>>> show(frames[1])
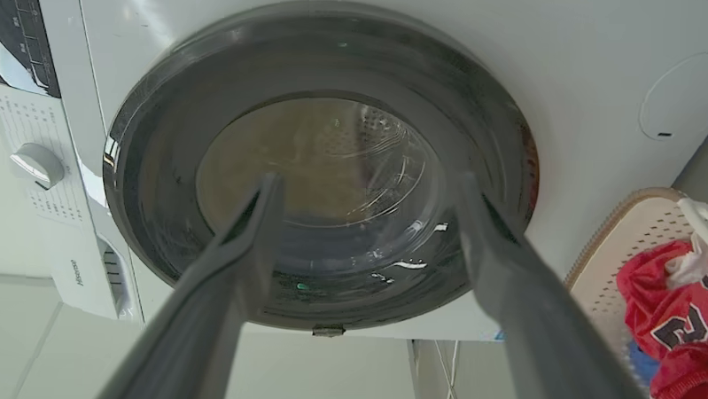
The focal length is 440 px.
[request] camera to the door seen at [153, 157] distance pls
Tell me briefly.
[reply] I'd say 452mm.
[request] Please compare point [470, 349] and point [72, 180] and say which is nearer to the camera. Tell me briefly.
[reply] I'd say point [72, 180].
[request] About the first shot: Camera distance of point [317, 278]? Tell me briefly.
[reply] 654mm or so.
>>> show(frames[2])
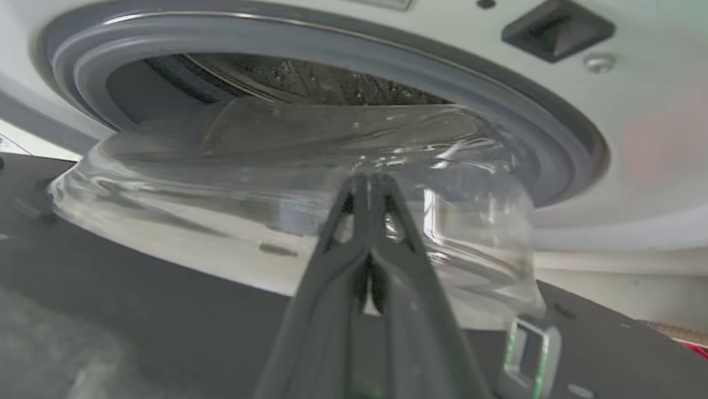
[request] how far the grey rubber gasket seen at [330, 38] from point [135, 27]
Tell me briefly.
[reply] Roughly 77mm in a straight line.
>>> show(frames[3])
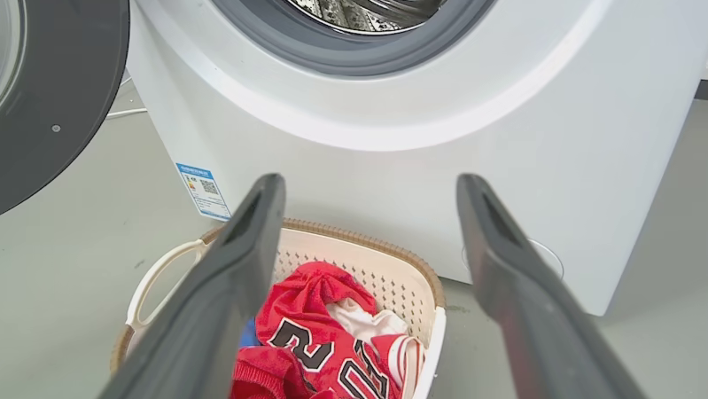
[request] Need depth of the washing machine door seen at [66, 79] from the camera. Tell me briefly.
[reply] Its depth is about 427mm.
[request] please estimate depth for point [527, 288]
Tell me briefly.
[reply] Approximately 78mm.
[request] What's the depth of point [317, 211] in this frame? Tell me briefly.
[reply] It's about 595mm away.
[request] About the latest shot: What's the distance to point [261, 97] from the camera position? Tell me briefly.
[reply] It's 513mm away.
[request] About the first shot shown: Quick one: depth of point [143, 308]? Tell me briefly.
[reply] Point [143, 308] sits about 668mm away.
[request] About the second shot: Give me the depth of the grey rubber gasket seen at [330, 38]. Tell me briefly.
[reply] Estimated at 149mm.
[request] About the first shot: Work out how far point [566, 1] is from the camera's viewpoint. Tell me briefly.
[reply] The depth is 392mm.
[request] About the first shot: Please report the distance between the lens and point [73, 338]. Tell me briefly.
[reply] Looks like 1320mm.
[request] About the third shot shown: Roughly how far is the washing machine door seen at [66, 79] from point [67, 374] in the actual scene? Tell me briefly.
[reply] Looks like 409mm.
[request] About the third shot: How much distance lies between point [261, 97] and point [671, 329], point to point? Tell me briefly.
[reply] Somewhere around 574mm.
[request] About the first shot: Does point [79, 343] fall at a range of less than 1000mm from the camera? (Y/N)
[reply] N
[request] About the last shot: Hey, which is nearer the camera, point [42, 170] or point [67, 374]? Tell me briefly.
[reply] point [42, 170]
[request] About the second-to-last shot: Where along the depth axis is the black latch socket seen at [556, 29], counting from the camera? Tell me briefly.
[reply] About 120mm from the camera.
